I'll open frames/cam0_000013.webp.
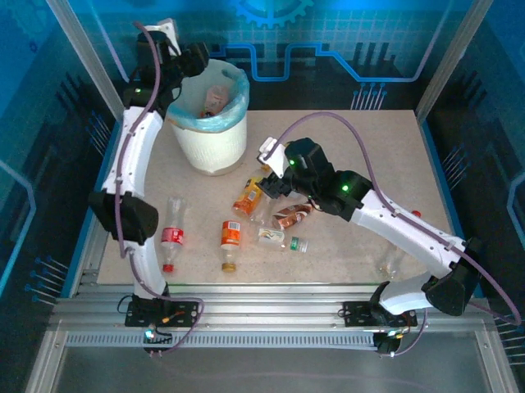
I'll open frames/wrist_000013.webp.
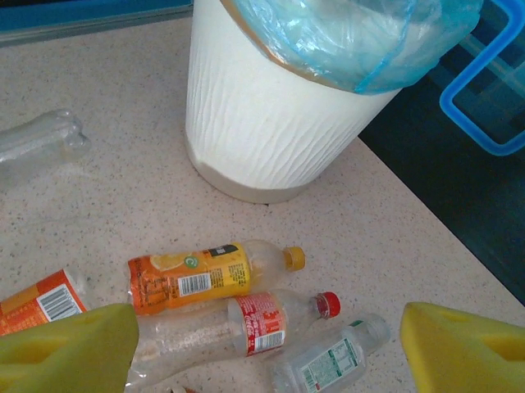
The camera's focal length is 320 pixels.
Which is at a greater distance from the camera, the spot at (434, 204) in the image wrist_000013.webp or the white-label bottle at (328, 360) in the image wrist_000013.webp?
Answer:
spot at (434, 204) in the image wrist_000013.webp
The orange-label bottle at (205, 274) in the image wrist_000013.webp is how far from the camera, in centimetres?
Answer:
33.6
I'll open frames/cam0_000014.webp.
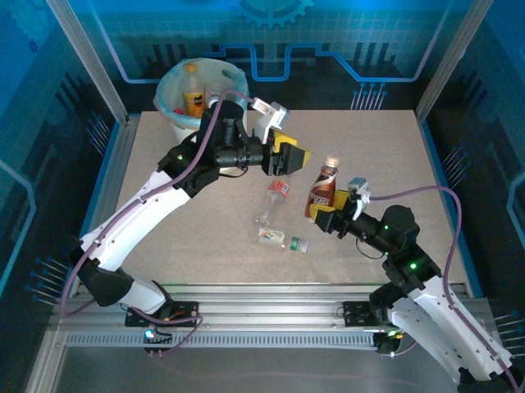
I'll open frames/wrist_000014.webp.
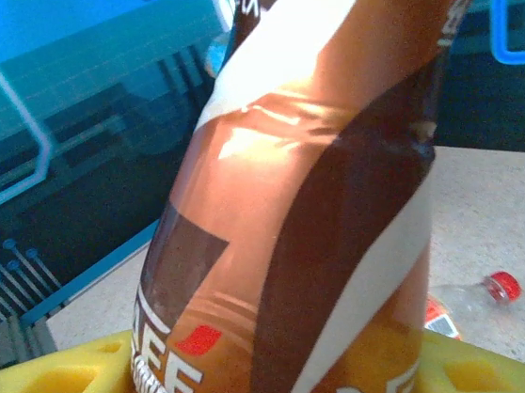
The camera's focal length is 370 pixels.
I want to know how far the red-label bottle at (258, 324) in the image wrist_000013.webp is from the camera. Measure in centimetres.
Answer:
32.4
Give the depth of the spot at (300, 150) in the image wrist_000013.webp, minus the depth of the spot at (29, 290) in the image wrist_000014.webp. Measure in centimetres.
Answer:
-36.0
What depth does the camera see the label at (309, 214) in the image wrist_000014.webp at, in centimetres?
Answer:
5.1
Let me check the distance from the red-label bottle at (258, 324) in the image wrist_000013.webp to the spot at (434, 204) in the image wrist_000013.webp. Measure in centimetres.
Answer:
41.4
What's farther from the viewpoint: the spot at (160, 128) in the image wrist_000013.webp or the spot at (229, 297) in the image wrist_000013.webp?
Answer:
spot at (160, 128) in the image wrist_000013.webp
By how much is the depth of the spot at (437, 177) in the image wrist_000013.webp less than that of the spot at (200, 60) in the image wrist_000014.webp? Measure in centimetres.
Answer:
31.5
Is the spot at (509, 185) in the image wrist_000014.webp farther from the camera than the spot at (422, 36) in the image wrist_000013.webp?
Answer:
yes
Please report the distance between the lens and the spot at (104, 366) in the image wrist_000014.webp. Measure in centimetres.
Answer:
6.8
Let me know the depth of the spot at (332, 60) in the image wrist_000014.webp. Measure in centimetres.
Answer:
5.1
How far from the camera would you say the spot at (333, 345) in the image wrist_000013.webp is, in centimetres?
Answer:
33.9
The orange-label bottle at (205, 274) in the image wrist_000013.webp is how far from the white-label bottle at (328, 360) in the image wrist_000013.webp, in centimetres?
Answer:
15.4
